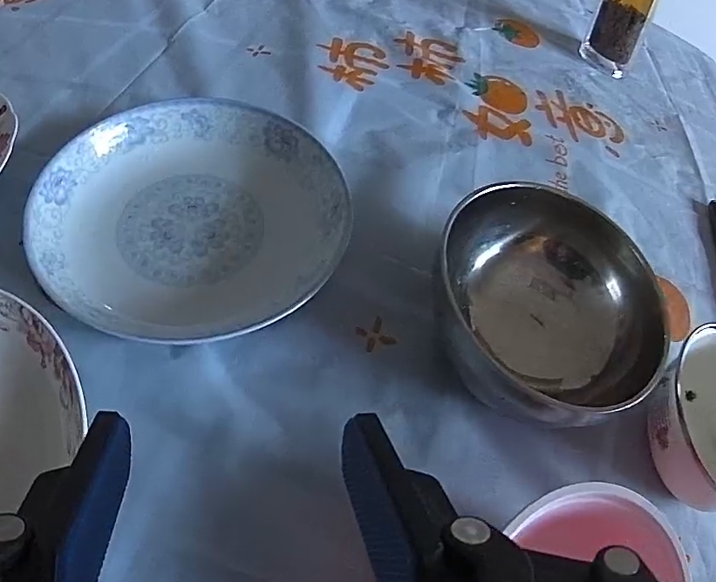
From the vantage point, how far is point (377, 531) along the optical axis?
9.3 cm

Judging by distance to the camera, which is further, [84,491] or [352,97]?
[352,97]

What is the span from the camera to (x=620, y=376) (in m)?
0.229

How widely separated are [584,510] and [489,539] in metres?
0.149

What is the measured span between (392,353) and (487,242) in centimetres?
7.5

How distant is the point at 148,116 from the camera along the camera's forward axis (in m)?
0.302

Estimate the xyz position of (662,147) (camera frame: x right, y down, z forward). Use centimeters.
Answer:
(30.2, -13.2, 44.6)

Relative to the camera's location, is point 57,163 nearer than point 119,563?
No

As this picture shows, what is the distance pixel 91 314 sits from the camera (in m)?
0.225

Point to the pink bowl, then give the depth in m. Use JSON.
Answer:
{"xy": [593, 523], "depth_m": 0.199}

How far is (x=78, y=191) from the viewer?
275 mm

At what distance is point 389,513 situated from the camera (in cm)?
8.8

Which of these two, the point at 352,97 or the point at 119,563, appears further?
the point at 352,97

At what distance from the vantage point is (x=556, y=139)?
0.407 meters

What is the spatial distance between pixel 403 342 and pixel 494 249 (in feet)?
0.223

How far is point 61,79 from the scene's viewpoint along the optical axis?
357 mm

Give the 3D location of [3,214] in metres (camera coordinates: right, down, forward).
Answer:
(-0.213, -0.048, 0.273)

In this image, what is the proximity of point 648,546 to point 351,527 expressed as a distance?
0.443 ft
